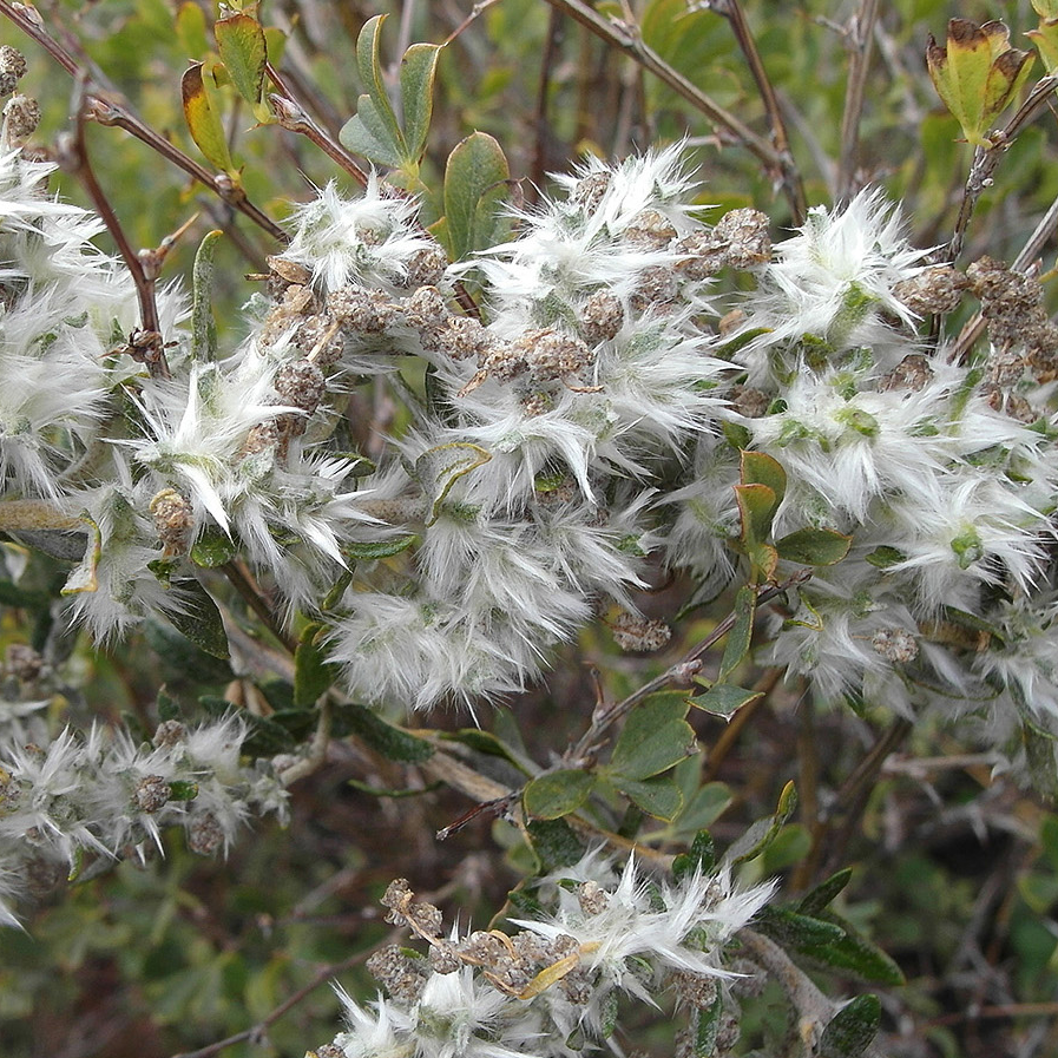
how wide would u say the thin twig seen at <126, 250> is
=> 2 mm
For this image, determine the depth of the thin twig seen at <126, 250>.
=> 215 mm
